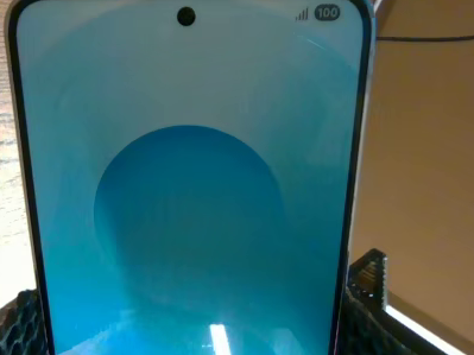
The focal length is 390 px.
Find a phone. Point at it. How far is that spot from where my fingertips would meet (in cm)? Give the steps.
Where the fingertips would meet: pixel (189, 311), depth ~ 9.5 cm
Phone: pixel (188, 83), depth ~ 7.7 cm
Forward = object depth - fingertip depth = 7.7 - 9.5 = -1.8 cm
Right of the fingertips ~ 0.0 cm
Down from the fingertips ~ -5.2 cm
Straight-line distance = sqrt(forward**2 + right**2 + down**2) = sqrt((-1.8)**2 + 0.0**2 + (-5.2)**2) = 5.5 cm
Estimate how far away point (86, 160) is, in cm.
8.1
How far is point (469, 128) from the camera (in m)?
0.742
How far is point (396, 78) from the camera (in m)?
0.796
